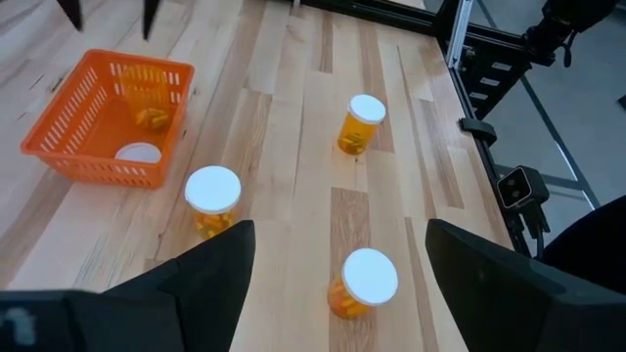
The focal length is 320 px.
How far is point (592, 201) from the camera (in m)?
1.768
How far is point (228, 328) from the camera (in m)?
0.083
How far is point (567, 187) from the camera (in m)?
1.797
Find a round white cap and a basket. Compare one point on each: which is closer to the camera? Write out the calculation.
Round white cap: at (366, 108), depth ~ 37.6 cm
Basket: at (85, 126), depth ~ 33.5 cm
Depths: 33.5 < 37.6
Answer: basket
